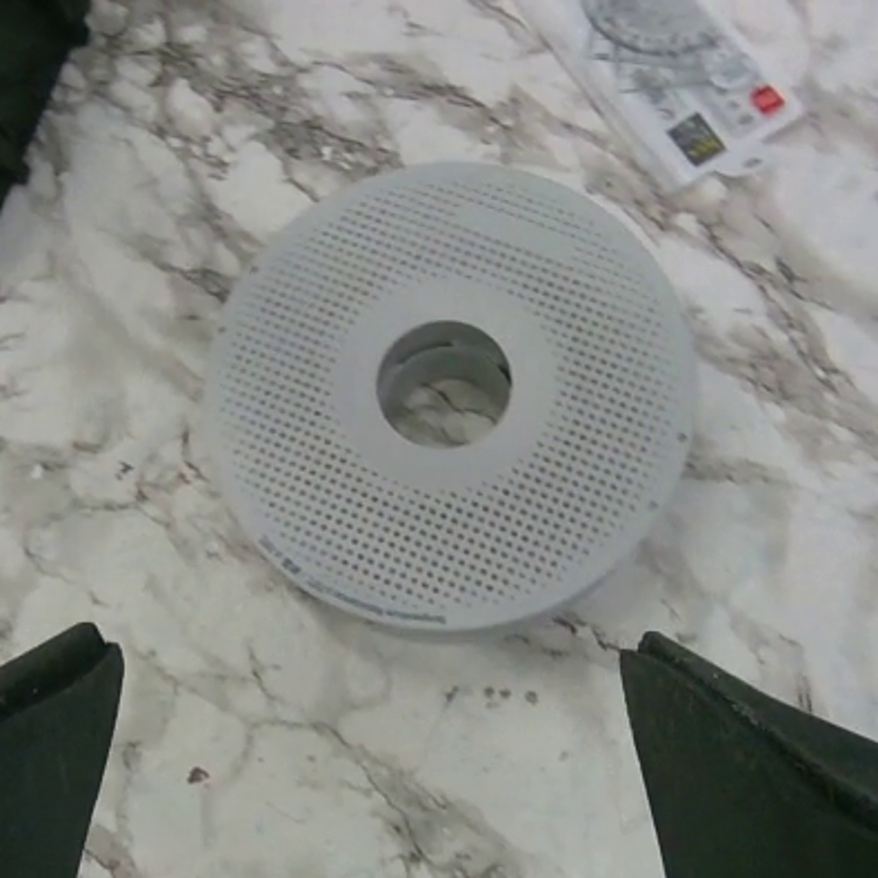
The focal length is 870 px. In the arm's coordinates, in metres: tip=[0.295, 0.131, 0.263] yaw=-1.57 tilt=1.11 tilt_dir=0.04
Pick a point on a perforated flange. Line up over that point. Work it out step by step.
Perforated flange: pixel (470, 272)
Spot straight below the gripper: (442, 716)
Gap right in the image ≈ 0.019 m
Gap up in the image ≈ 0.177 m
Image right, in the arm's axes = (cos(yaw), sin(yaw)) = (cos(-1.57), sin(-1.57)) = (0.001, -1.000)
Image up, in the arm's axes = (-sin(yaw), cos(yaw)) = (1.000, 0.001)
Move = gap right × image right + gap up × image up = 0.019 × (0.001, -1.000) + 0.177 × (1.000, 0.001) = (0.177, -0.019) m
New position = tip + move = (0.295, 0.131) + (0.177, -0.019) = (0.472, 0.112) m
Distance to move = √(0.177² + (-0.019)²) = 0.178 m
Lined up to begin with (within 0.02 m)? 0.178 ≥ 0.02, so no
